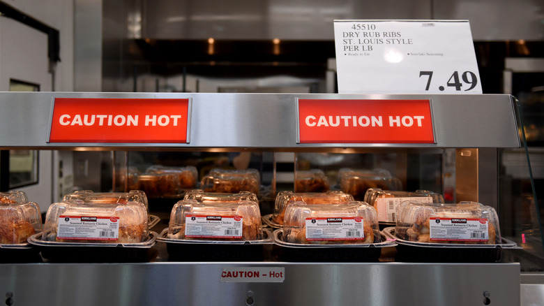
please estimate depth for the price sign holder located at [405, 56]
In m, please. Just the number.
0.966
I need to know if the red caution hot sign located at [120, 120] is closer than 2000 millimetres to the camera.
yes
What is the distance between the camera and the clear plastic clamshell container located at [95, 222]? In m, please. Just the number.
0.875
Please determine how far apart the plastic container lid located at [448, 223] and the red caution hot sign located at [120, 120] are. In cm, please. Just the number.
64.3
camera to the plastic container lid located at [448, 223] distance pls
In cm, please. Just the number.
90.7
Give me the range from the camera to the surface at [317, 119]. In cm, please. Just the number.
85.5
